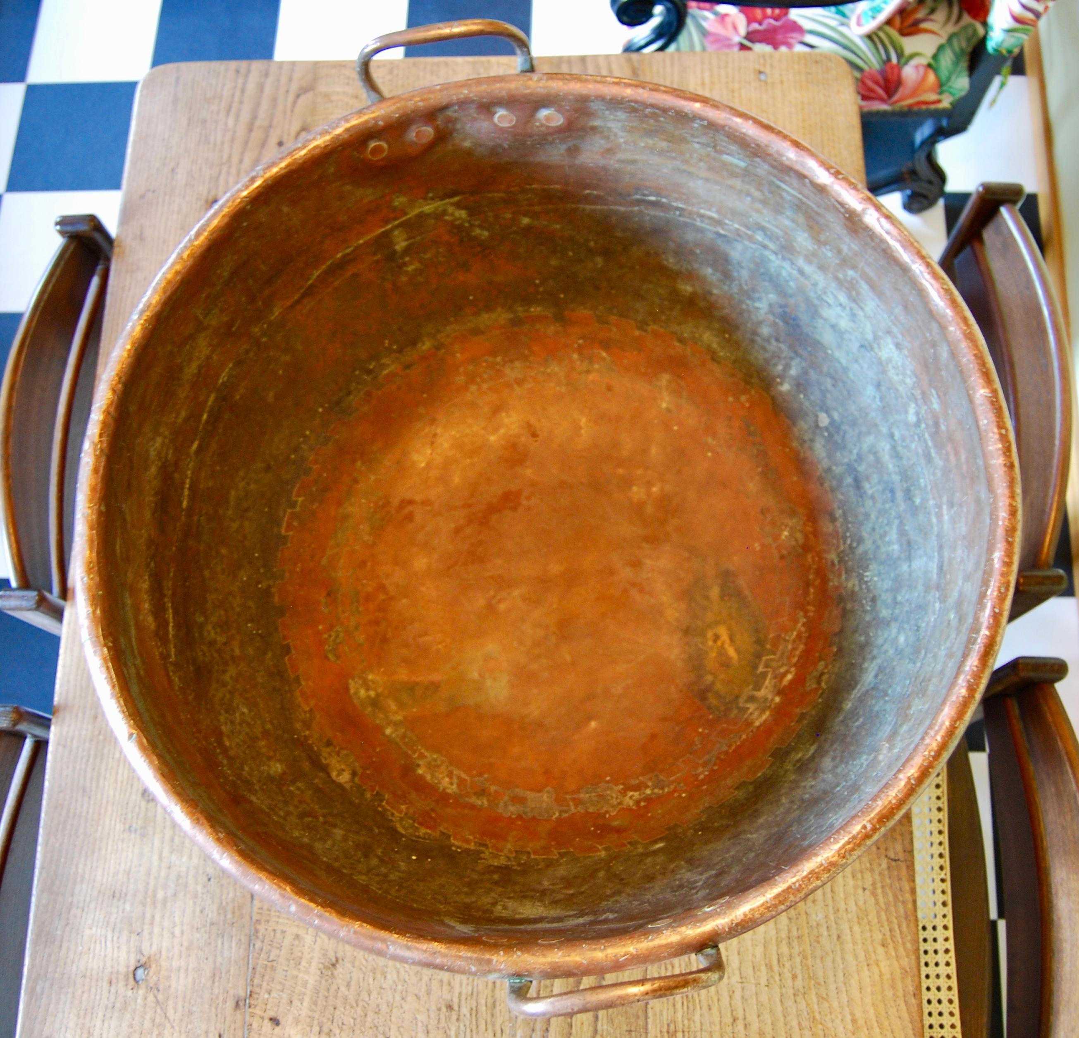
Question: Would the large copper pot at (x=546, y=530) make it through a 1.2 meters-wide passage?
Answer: yes

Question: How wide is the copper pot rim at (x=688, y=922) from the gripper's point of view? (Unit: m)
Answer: 0.59 meters

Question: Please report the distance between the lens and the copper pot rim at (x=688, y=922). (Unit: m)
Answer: 0.73 meters

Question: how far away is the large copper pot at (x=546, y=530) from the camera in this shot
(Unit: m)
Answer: 1.01 meters

